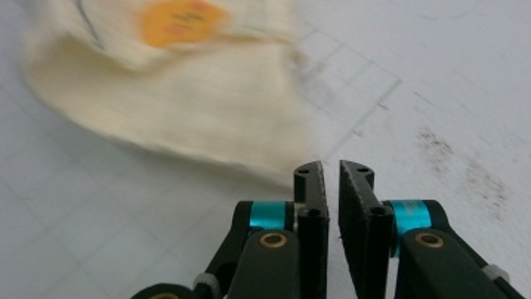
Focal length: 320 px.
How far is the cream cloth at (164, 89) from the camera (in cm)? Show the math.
Actual span ≈ 12.4 cm
Endpoints: (33, 89), (296, 89)
Span in the image = 296 - 33 = 263 px
Distance = focal length · actual span / span in the image = 320 · 12.4 / 263 = 15.1 cm
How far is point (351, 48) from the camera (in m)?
0.185
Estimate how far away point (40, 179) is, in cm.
12.8
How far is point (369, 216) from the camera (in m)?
0.075
